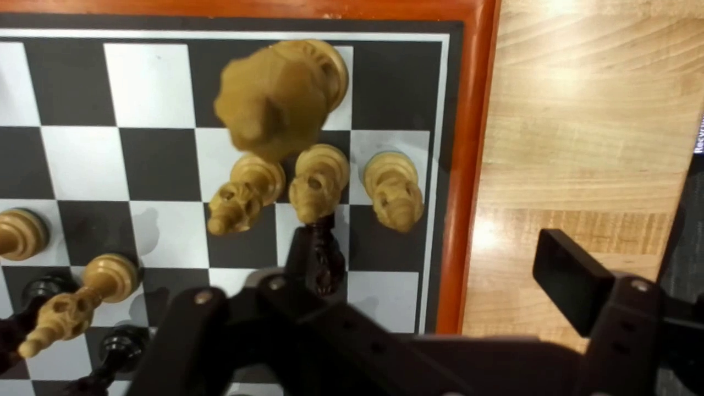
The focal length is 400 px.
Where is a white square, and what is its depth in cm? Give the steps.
Pixel: (381, 308)
Edge pixels: (348, 300), (416, 302)
Apparent span = √((416 − 348)² + (302 − 300)²) = 68 px
True span ≈ 4.0 cm
Distance = focal length × true span / apparent span = 400 × 4.0 / 68 = 23.5 cm
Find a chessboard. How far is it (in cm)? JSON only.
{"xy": [87, 164], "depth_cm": 21.6}
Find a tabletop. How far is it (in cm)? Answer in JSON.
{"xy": [572, 137], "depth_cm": 22.6}
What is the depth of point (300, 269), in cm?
12.3
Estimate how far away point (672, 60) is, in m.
0.212
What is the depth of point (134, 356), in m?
0.238
